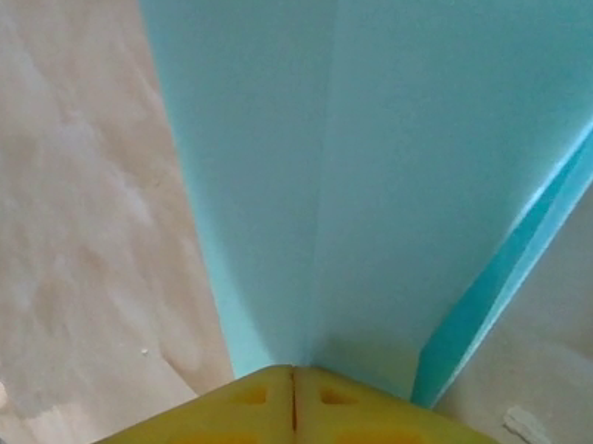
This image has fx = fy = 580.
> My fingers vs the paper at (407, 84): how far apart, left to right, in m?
0.014 m to the right.
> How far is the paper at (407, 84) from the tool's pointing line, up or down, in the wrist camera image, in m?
0.051 m up.
